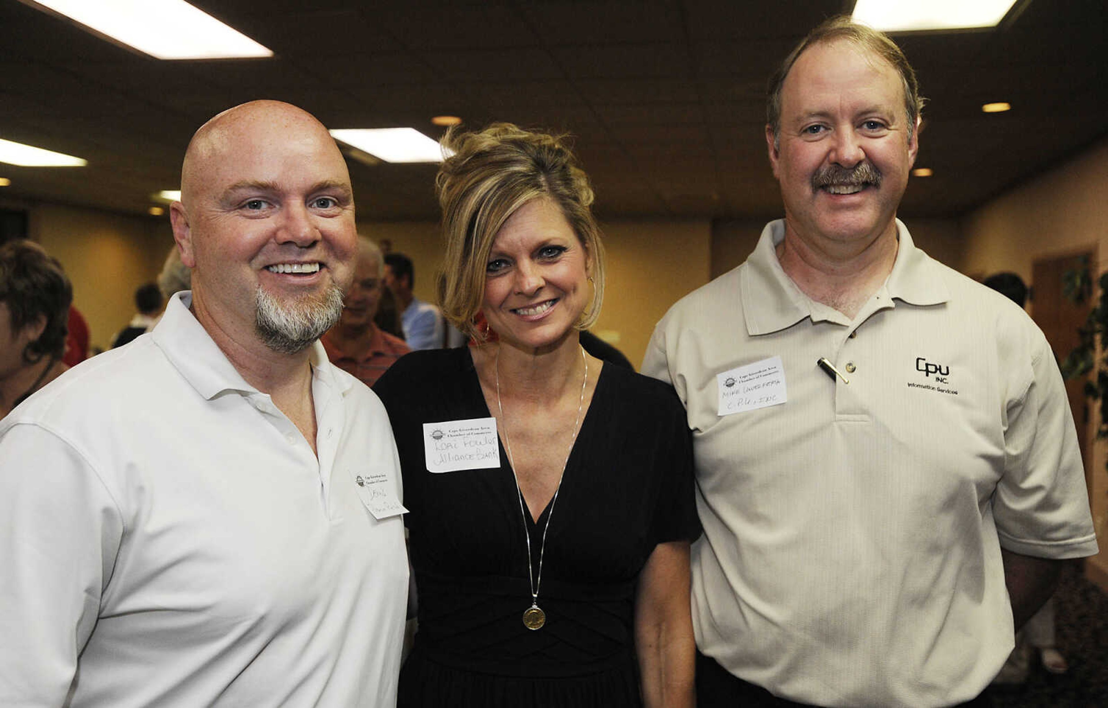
ok so the short sleeve located at (1044, 470) or the handwritten name tag located at (461, 444), which is the big one
Options: the handwritten name tag | the short sleeve

the short sleeve

